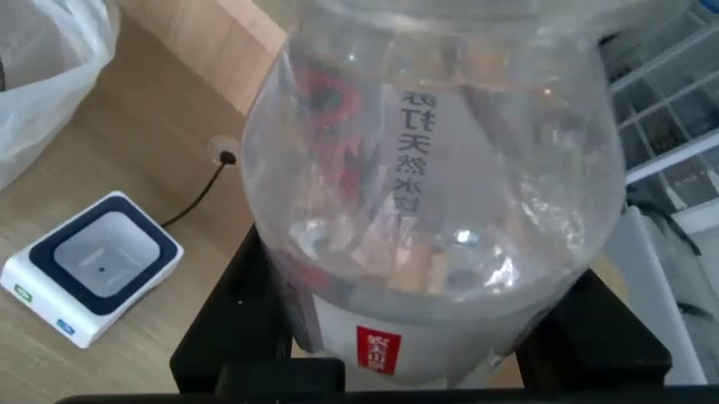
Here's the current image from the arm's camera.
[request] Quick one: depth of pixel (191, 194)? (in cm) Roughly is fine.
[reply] 45
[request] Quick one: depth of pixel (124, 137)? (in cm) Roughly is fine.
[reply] 43
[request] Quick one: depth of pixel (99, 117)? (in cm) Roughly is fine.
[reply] 42
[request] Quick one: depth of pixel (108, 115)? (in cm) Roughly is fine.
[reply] 43
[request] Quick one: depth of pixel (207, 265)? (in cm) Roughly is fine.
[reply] 42
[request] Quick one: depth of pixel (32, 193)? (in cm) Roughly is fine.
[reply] 35
